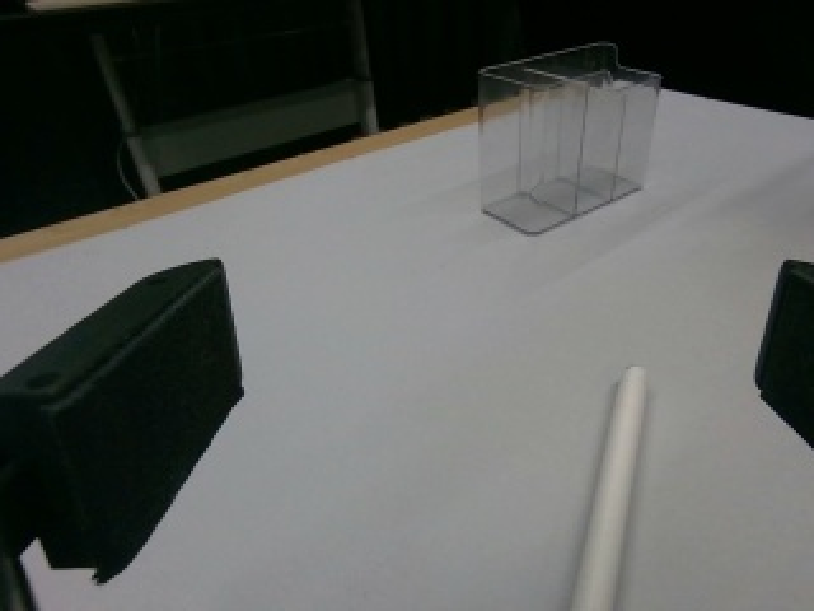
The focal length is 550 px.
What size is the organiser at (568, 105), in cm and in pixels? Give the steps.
Actual span ≈ 13.0 cm
Edges: (569, 49), (569, 217)
Apparent span = 217 − 49 = 168 px
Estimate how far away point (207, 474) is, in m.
0.227
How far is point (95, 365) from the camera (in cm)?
5.9
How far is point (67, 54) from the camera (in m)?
1.480
